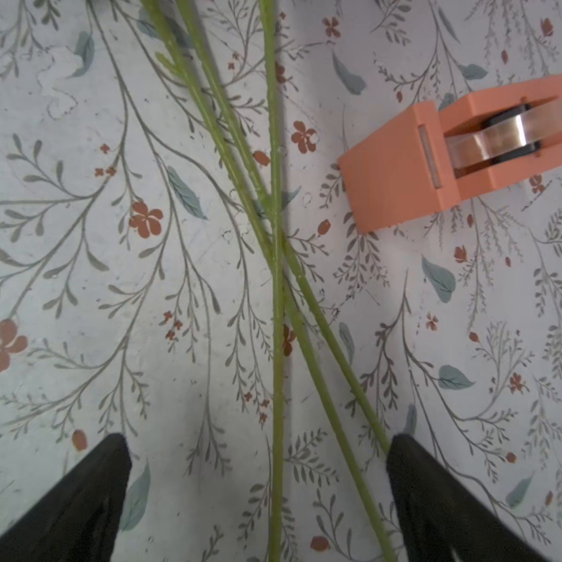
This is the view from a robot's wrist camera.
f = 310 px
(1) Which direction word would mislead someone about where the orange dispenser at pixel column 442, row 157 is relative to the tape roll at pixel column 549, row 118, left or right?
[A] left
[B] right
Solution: B
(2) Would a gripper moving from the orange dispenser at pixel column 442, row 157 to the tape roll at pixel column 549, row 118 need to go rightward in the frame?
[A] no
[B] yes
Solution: B
